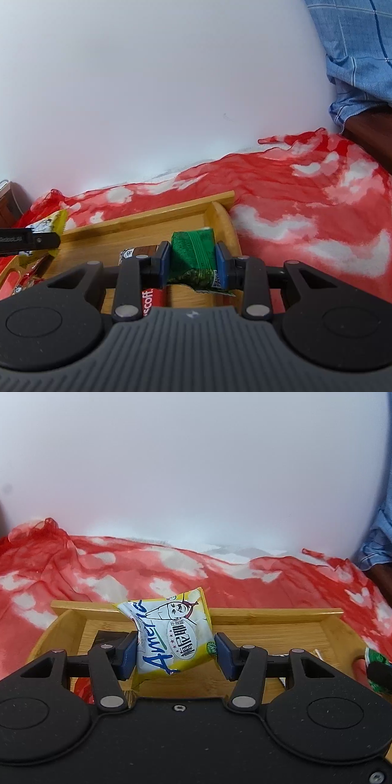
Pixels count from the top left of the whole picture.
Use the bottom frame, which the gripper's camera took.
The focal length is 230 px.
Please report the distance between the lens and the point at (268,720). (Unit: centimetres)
Approx. 5.2 centimetres
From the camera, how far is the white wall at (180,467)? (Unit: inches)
Approx. 14.6 inches
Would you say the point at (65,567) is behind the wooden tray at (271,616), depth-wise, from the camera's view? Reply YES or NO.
YES
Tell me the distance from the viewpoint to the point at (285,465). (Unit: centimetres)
Approx. 37.3 centimetres
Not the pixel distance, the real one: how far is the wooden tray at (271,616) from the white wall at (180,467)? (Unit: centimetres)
Approx. 30.2 centimetres
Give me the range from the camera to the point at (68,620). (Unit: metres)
Approx. 0.204 metres
